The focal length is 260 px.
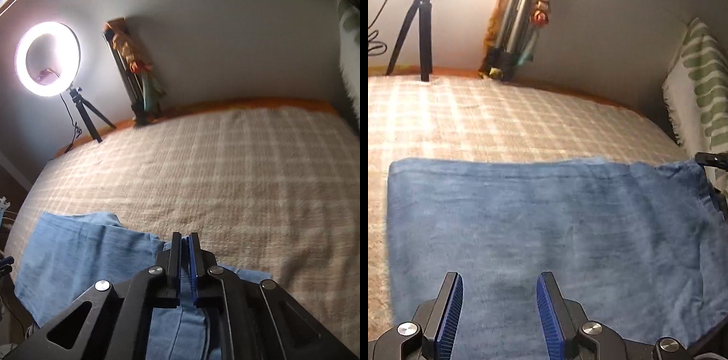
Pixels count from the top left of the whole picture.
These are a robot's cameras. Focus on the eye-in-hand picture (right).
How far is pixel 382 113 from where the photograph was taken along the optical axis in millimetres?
353

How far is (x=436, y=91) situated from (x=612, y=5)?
0.508 meters

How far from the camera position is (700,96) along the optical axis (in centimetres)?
70.5

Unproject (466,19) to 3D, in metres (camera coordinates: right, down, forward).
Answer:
(-0.159, -0.363, 0.491)

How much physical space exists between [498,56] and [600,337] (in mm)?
596

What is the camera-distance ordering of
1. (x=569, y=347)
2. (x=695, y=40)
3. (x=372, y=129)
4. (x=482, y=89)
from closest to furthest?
(x=569, y=347)
(x=372, y=129)
(x=482, y=89)
(x=695, y=40)

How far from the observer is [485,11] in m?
0.495

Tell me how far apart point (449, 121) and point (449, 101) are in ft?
0.252

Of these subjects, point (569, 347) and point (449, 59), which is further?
point (449, 59)

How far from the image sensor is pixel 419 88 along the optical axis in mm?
461

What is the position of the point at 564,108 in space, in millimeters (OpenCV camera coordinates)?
(40, -164, 594)

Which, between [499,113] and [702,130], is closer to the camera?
[499,113]

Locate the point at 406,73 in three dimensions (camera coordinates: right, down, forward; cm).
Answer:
(-28.9, -24.0, 47.8)

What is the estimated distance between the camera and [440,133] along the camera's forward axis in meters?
0.372

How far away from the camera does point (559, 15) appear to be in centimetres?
56.6

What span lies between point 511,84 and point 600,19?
30.6 cm

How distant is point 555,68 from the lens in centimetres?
67.0

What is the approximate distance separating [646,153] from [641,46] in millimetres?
371

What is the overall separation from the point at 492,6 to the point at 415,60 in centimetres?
20.9

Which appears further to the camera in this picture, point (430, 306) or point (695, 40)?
point (695, 40)

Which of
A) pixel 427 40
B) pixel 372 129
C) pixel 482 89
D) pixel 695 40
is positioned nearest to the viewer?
pixel 372 129

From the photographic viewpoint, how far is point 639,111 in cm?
86.7

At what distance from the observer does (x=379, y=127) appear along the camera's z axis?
322 millimetres
